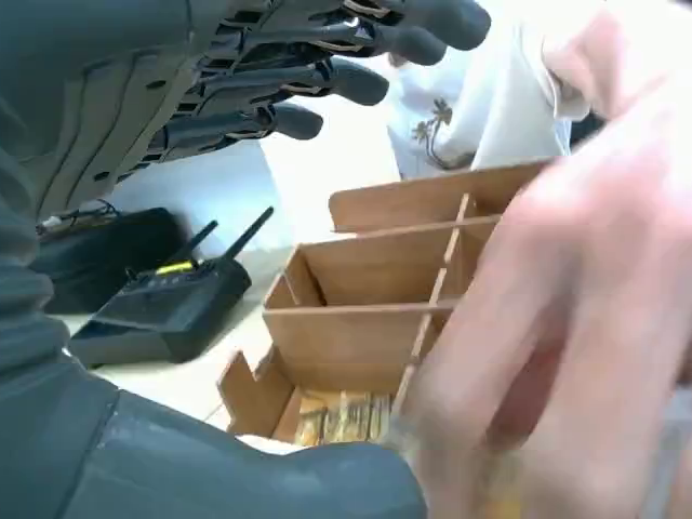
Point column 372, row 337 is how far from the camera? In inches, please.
8.5 in

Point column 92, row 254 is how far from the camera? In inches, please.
27.3 in

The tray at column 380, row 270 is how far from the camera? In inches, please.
10.0 in

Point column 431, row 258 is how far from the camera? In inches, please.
9.2 in

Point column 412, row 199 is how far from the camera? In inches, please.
10.1 in

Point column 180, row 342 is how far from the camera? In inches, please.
17.5 in

